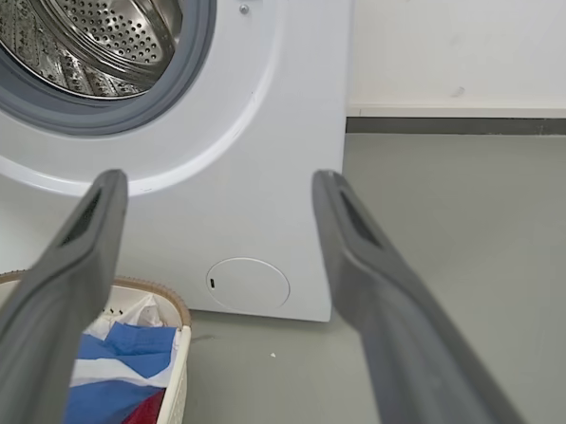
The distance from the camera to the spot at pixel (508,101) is 1104 mm.
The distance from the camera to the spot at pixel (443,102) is 1115 mm.
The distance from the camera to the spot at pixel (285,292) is 660 mm.
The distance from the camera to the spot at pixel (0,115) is 526 mm.
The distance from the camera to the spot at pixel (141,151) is 545 mm.
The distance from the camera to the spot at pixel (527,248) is 858 mm.
